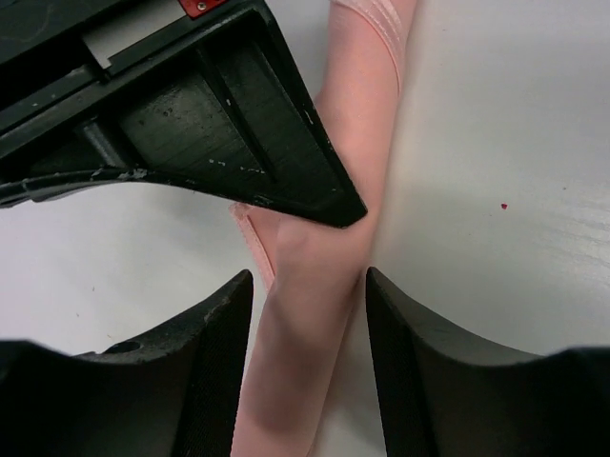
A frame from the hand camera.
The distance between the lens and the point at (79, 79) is 10 centimeters.
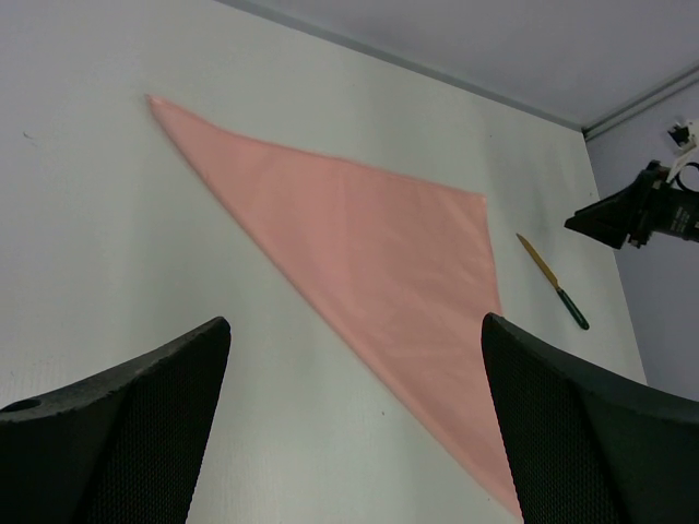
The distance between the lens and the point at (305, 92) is 55 centimeters.
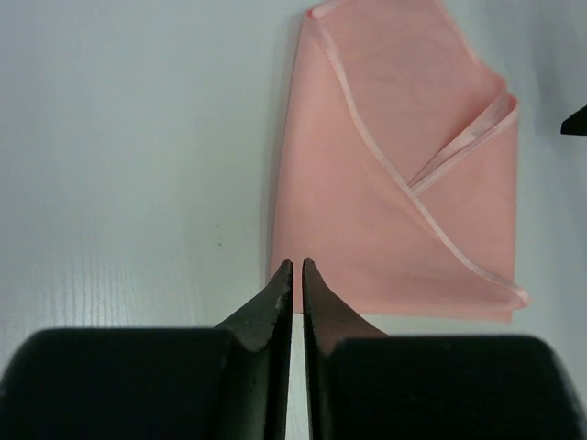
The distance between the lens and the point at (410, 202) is 31 centimeters.
